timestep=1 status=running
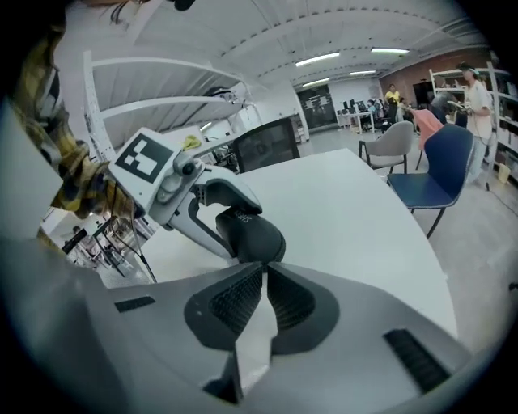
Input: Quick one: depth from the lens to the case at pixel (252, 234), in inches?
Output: 5.9
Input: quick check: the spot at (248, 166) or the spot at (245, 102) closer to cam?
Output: spot at (248, 166)
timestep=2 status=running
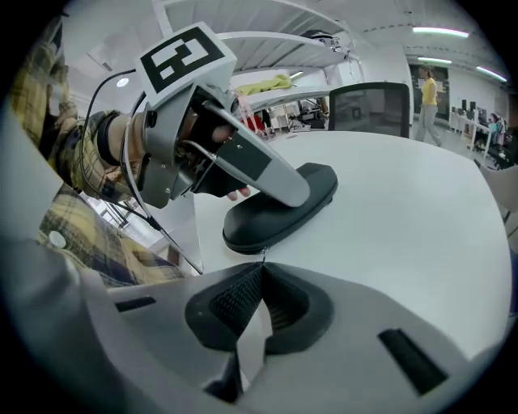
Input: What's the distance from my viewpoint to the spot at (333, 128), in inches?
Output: 25.7
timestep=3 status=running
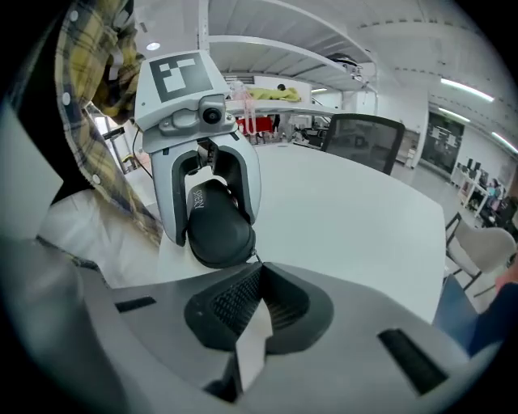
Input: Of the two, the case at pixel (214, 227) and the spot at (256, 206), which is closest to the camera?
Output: case at pixel (214, 227)
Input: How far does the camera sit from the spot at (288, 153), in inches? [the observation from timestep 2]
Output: 15.6
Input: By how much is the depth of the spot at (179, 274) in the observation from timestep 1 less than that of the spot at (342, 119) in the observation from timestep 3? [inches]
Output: 16.9
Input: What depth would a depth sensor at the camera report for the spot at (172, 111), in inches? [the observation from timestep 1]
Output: 29.3
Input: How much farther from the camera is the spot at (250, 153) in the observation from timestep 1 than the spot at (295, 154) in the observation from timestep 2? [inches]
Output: 21.2
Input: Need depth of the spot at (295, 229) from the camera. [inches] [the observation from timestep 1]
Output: 8.4
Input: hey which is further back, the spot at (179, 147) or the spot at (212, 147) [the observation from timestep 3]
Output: spot at (212, 147)
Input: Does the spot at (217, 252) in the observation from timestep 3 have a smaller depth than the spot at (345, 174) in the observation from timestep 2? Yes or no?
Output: Yes
